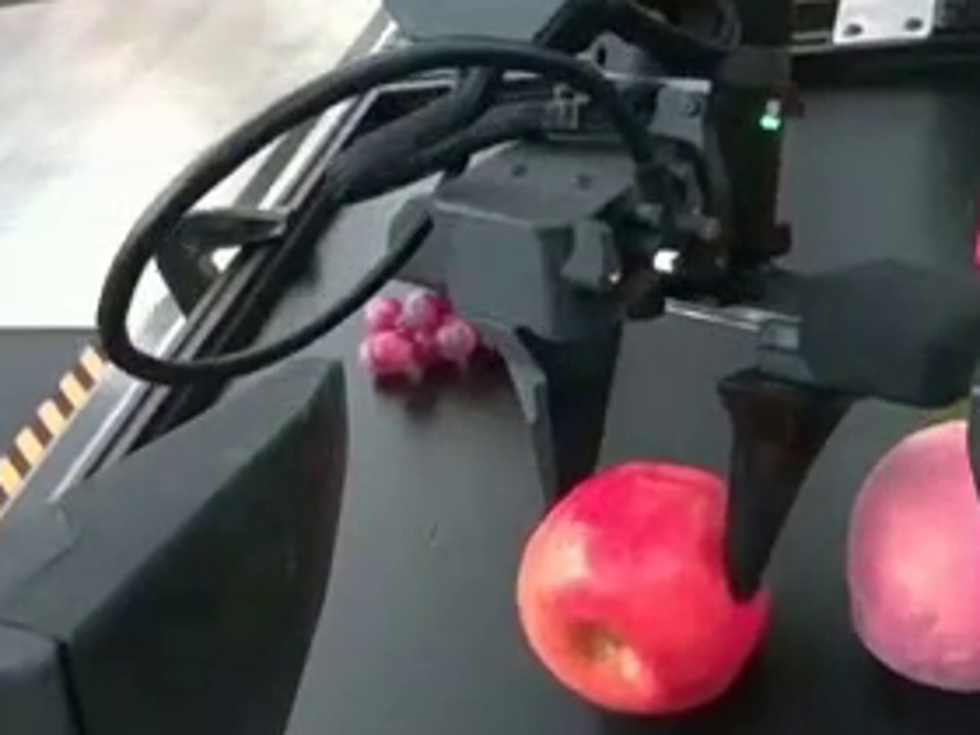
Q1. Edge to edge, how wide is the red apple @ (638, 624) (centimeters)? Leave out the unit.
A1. 6.6

